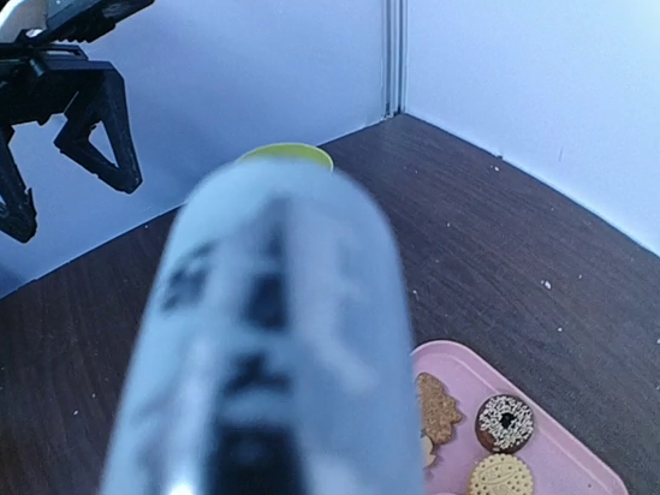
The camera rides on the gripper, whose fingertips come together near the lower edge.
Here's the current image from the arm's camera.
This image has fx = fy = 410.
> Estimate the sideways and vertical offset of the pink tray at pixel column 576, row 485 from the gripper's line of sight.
20.9 cm to the right, 13.7 cm down
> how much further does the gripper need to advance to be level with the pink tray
7.0 cm
